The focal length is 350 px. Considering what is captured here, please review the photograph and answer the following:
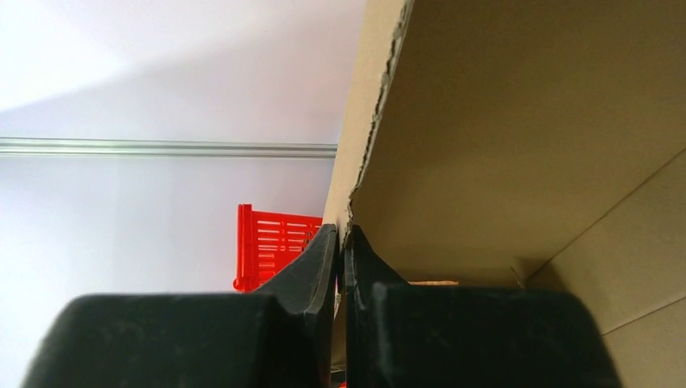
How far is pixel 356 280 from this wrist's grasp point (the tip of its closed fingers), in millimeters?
65

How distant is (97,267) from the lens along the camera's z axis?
0.762 meters

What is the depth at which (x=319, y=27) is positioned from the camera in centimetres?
49.6

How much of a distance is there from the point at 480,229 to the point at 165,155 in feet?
2.688

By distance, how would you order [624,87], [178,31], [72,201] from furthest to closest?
[72,201], [178,31], [624,87]

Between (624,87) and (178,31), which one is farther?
(178,31)

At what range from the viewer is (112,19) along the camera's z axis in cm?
45.9

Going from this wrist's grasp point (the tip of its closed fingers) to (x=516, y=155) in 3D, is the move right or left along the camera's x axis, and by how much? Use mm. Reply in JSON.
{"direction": "right", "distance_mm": 97}

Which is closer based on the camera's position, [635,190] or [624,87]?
[624,87]

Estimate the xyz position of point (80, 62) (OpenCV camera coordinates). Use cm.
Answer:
(-40.7, -20.3, 53.9)

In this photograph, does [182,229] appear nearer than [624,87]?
No

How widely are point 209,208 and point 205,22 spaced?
488 millimetres

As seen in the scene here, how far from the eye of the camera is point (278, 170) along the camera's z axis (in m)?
0.920

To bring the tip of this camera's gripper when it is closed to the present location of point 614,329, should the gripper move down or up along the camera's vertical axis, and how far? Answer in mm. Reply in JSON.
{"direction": "down", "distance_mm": 74}

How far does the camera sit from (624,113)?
16.2 cm

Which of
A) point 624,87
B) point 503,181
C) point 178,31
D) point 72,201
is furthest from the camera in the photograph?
point 72,201

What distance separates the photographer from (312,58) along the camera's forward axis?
0.564 meters

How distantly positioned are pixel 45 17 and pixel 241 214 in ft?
1.209

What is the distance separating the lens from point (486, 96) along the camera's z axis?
14.4cm

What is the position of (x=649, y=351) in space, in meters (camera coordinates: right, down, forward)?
(0.186, 0.096, 0.207)

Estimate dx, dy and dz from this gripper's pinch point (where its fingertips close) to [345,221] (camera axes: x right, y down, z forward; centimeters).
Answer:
(0.8, -0.7, -1.9)

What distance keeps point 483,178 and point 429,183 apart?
0.100 ft

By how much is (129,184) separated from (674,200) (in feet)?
3.058

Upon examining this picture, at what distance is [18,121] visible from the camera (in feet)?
2.285

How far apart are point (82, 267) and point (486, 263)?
842mm

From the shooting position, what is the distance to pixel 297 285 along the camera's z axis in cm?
8.2

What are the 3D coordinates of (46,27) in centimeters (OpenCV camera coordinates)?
(-39.6, -22.3, 46.5)
